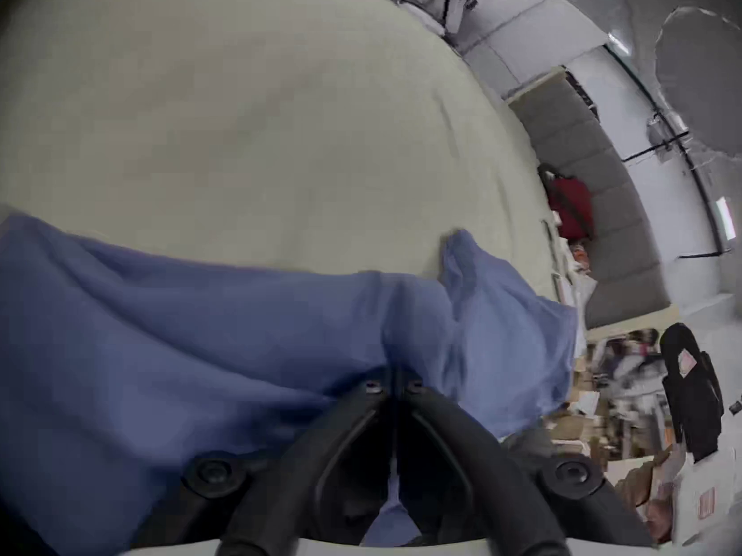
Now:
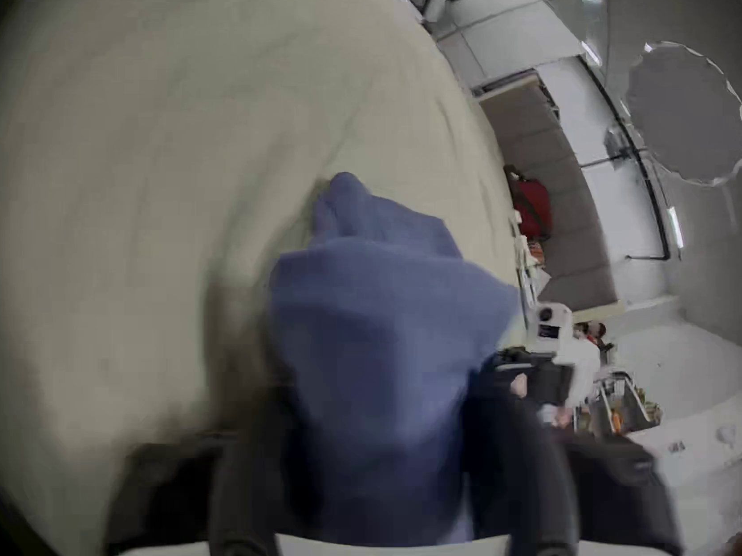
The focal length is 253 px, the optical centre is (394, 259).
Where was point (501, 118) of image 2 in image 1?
[533, 117]
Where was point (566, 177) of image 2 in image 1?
[606, 171]
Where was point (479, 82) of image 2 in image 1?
[511, 87]
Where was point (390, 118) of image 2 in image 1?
[330, 103]
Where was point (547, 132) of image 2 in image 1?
[581, 124]
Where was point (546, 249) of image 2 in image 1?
[591, 252]
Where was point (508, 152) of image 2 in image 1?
[542, 150]
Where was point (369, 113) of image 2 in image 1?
[295, 100]
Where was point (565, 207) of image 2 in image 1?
[607, 203]
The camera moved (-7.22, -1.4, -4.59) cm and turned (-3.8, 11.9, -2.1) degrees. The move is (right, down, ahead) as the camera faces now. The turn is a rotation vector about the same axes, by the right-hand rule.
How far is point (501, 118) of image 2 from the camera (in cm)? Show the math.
Match in image 1: (533, 117)
Lens distortion: too large to triangulate
Depth ≈ 106.5 cm
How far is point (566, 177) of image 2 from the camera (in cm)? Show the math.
Match in image 1: (606, 171)
Lens distortion: too large to triangulate
Depth ≈ 88.7 cm
